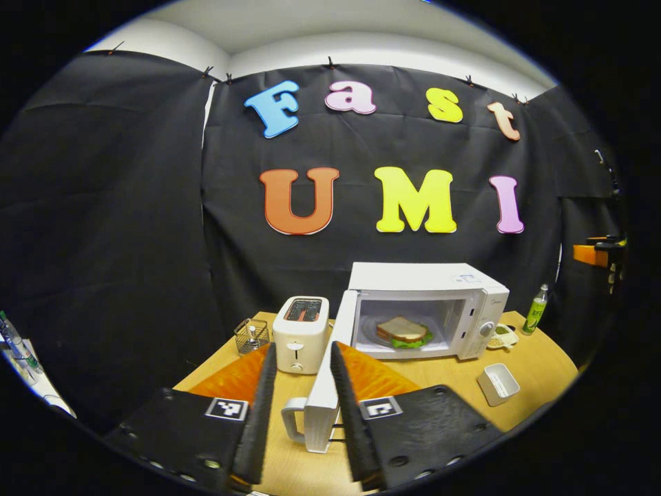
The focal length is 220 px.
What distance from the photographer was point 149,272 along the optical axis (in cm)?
56.9

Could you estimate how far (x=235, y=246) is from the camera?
79.9cm

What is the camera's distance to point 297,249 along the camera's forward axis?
81.3 centimetres

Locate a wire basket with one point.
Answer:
(252, 335)

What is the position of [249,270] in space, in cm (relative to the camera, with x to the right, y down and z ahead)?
(-31.7, 10.0, 81.9)

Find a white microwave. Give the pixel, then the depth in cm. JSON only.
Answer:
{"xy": [419, 275], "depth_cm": 52.4}

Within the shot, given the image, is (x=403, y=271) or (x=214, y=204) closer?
(x=403, y=271)

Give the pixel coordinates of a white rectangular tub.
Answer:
(498, 383)

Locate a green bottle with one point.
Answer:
[534, 310]

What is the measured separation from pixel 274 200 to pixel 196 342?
75.2cm

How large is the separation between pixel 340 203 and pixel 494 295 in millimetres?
613

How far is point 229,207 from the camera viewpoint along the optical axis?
2.558 ft

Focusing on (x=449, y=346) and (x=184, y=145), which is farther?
(x=184, y=145)

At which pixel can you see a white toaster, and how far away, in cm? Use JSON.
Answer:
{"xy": [301, 331], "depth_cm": 41.9}

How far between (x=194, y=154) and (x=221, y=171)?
14.6 centimetres

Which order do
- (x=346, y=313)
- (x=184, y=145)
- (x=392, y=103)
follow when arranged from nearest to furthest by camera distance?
(x=346, y=313) → (x=184, y=145) → (x=392, y=103)

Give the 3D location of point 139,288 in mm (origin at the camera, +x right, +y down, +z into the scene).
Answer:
(-648, 158, 530)

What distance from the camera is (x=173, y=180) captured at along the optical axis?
0.623m

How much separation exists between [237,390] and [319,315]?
0.413 meters

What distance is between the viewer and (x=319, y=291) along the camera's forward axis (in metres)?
0.833

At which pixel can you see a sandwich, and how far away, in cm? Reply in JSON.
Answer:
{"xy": [402, 332], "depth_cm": 51.4}

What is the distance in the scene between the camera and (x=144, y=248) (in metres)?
0.549

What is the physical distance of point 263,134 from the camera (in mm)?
758
